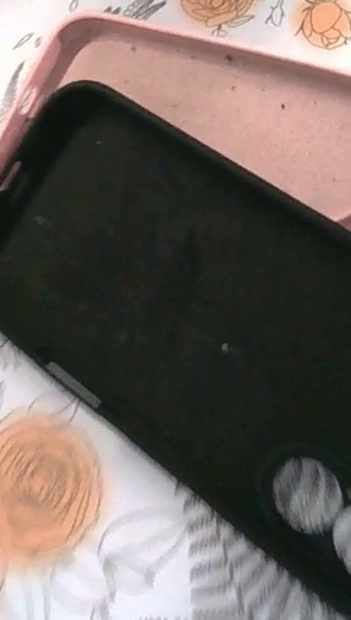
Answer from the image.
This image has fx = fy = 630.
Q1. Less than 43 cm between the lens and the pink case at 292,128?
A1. yep

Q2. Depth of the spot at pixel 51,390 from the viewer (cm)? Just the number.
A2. 18.8

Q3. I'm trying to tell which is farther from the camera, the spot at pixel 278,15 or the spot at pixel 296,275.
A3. spot at pixel 278,15

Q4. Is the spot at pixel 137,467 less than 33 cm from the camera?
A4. yep

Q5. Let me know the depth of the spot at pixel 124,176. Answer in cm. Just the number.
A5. 17.9

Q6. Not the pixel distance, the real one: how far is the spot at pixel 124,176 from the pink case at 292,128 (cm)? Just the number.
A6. 5.6

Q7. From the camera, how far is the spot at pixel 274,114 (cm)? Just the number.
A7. 19.3

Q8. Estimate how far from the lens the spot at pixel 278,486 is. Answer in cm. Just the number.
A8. 17.3

